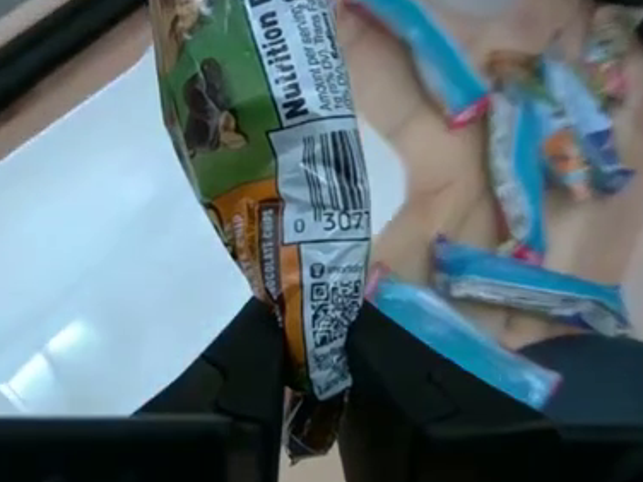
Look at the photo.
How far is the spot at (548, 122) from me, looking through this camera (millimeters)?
395 millimeters, roughly.
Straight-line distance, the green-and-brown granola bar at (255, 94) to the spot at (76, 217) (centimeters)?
Just about 22.0 centimeters.
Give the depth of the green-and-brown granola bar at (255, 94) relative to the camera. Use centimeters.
8.3 centimeters, roughly.
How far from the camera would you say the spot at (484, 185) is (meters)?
The camera is 0.387 meters from the spot at (484, 185).
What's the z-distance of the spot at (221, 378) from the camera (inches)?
I'd say 2.7 inches.
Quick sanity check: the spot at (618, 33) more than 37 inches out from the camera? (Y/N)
N
